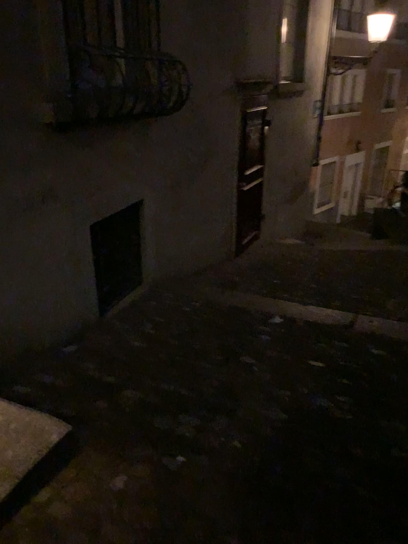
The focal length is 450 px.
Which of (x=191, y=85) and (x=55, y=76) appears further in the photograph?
(x=191, y=85)

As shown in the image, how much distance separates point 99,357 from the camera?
8.62 ft

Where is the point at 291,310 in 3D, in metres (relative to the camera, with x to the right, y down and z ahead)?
(0.70, 0.35, 3.59)

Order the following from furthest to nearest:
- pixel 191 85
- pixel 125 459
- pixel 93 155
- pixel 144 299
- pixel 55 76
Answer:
pixel 191 85
pixel 144 299
pixel 93 155
pixel 55 76
pixel 125 459

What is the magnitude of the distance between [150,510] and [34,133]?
1.83m

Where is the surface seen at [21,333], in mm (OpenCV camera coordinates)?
(-988, 367, 2447)

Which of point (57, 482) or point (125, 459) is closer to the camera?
point (57, 482)

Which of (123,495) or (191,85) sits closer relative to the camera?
(123,495)

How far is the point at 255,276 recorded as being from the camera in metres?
4.61

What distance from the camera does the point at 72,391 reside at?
7.28 feet

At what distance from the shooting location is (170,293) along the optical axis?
3.86 meters

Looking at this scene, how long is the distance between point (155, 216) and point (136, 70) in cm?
142

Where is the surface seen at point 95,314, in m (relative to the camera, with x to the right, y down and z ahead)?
(-0.77, 0.35, 3.21)

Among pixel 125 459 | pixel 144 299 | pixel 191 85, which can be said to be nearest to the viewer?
pixel 125 459

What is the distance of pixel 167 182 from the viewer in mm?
4031

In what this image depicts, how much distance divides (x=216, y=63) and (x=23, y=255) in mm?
3153

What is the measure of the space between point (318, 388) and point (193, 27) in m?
3.21

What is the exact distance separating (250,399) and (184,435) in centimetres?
46

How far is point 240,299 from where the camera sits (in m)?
3.79

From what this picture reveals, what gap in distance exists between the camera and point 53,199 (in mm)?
2562

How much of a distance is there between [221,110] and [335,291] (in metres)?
2.28

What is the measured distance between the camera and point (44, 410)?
1998mm

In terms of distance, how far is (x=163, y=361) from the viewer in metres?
2.63
